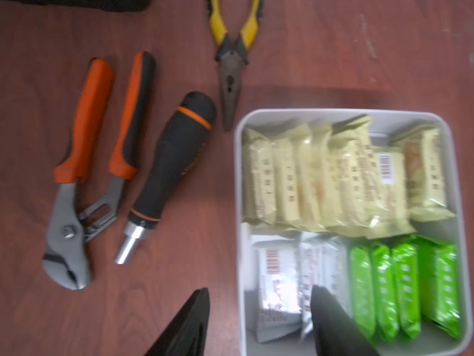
Prompt: If y counts upward from the bottom of the image, does max(y of the white packets at (277, 276), y of the cookies) equal the y of the white packets at (277, 276)?
Response: No

Prompt: Which half of the picture (right or left) would you mask so that the cookies stays visible?
Response: Left

